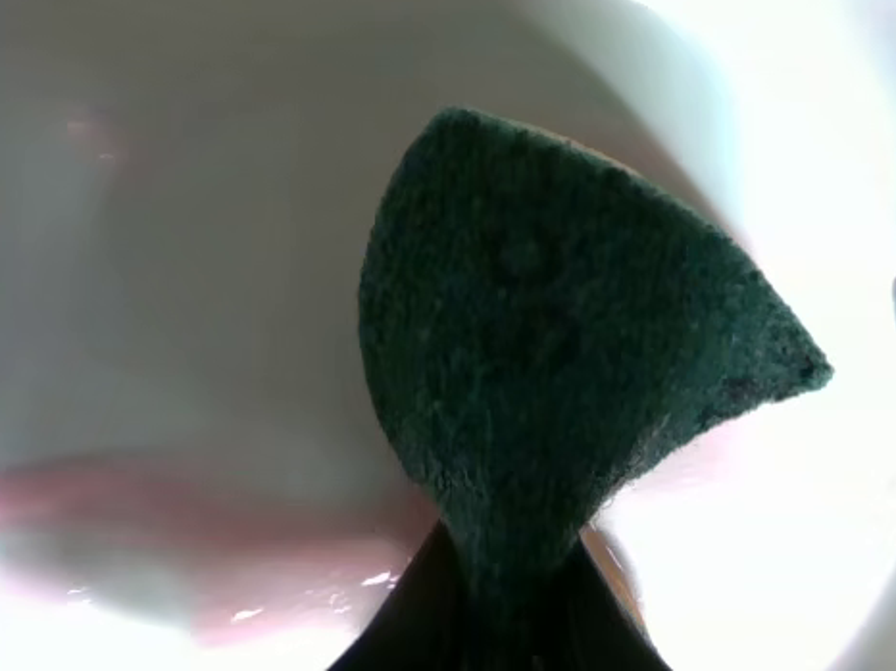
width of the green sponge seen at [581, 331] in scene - 0.048 meters.
